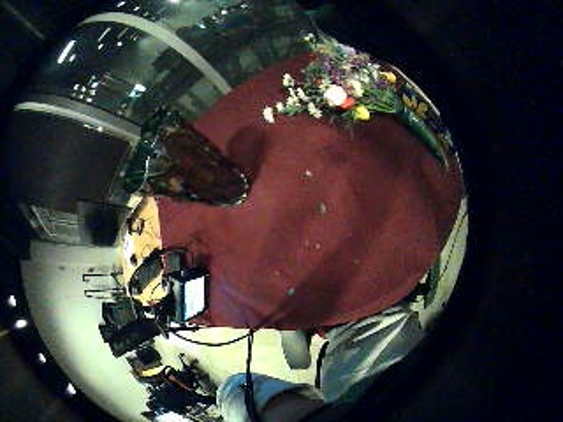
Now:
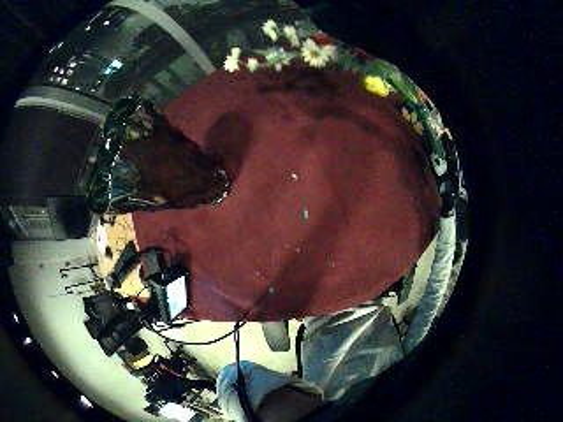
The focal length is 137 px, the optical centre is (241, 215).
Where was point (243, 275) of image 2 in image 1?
[262, 276]
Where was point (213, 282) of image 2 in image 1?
[232, 284]
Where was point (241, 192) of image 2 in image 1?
[260, 195]
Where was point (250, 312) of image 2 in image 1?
[268, 317]
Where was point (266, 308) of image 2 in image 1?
[285, 312]
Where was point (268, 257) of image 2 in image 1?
[287, 257]
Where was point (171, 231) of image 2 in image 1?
[194, 233]
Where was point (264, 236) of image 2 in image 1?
[283, 236]
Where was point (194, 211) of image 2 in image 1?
[216, 212]
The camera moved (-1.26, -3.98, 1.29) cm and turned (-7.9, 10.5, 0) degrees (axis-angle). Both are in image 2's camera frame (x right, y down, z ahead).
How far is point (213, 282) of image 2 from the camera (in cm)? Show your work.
Same point in image 1: (232, 284)
Lens distortion: too large to triangulate
Depth by eye ≈ 32.2 cm
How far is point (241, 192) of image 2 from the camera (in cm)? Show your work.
Same point in image 1: (260, 195)
Lens distortion: small
With the camera's turn undone = (260, 195) rotated by (7.9, -10.5, 0) degrees = (235, 175)
Parallax in y = 175 − 192 = -17 px
Pixels from centre = 175 − 215 = -40 px
Depth = (focal length × move down − pixels from centre × move ahead) / parallax = (137 × (-3.98) − (-40) × 1.29) / (-17) = (-545.26 − (-51.6)) / (-17) = -493.66 / (-17) = 29.0 cm
